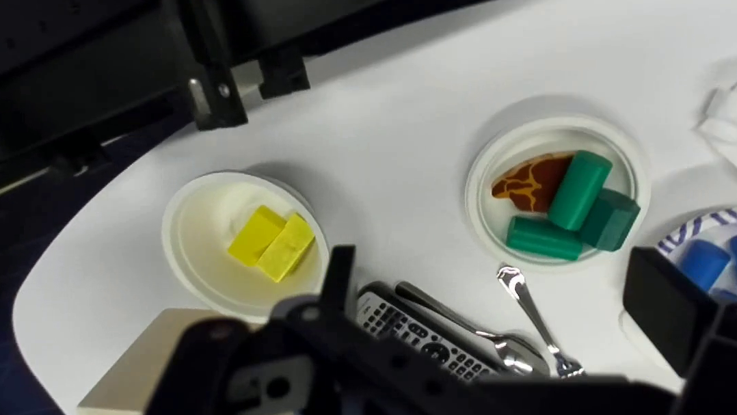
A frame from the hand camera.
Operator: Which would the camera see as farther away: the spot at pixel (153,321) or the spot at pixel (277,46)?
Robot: the spot at pixel (153,321)
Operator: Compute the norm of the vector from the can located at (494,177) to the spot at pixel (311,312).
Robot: no can in view
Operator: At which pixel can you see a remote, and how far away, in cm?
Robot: (420,333), 48.8 centimetres
